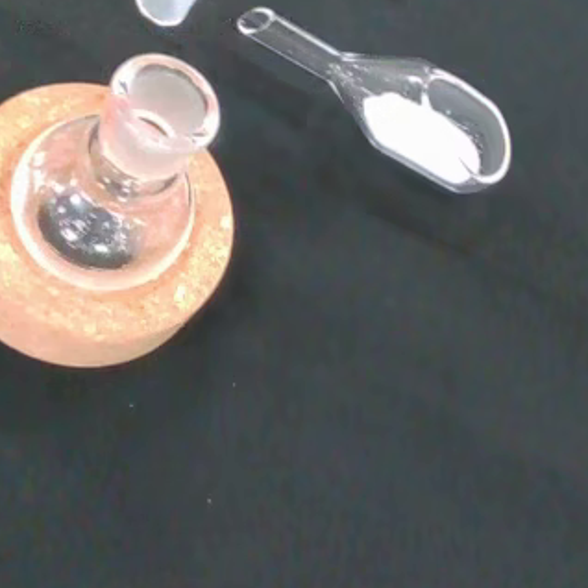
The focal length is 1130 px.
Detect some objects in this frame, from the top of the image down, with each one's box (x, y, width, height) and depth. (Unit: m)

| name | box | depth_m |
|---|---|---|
| glass weighing funnel | [237, 7, 273, 187] | 0.406 |
| glass round-bottom flask | [11, 55, 209, 235] | 0.300 |

